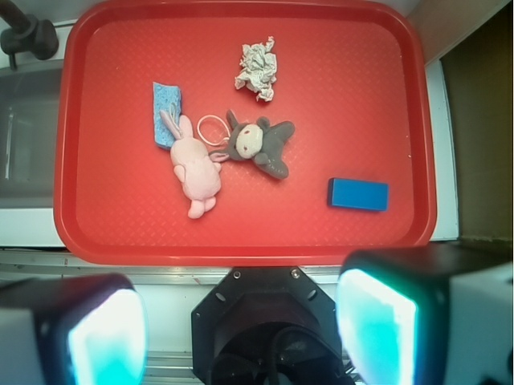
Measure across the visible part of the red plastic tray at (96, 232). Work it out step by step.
True size ≈ 40.3 cm
Edge pixels: (58, 133), (430, 133)
Apparent size = 430 - 58 = 372 px
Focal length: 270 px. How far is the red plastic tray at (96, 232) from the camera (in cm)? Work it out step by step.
Depth = focal length · true size / apparent size = 270 · 40.3 / 372 = 29.2 cm
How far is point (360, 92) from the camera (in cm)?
29.6
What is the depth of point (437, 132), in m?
0.301
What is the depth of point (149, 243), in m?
0.279
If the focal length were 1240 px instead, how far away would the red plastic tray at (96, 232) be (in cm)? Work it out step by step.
Depth = focal length · true size / apparent size = 1240 · 40.3 / 372 = 134.3 cm
